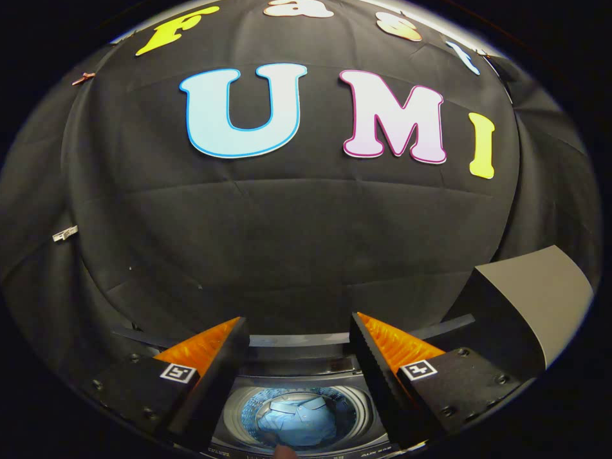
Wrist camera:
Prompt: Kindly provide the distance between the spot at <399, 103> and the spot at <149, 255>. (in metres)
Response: 0.927

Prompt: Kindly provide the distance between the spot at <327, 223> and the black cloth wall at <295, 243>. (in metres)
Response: 0.110

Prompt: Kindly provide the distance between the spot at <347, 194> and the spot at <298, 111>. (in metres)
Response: 0.281

